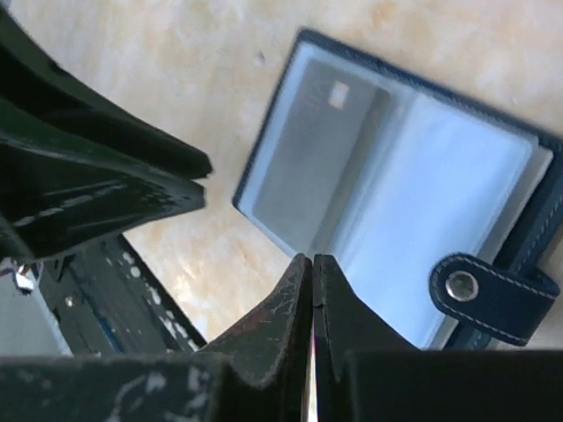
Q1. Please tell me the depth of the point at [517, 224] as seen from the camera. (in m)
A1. 0.160 meters

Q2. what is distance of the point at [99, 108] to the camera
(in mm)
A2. 229 millimeters

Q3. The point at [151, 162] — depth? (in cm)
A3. 24.5 centimeters

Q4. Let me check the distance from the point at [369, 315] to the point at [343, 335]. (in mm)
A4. 12 millimeters

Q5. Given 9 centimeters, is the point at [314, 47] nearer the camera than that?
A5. nope

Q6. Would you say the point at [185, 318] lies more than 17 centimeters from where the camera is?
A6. yep

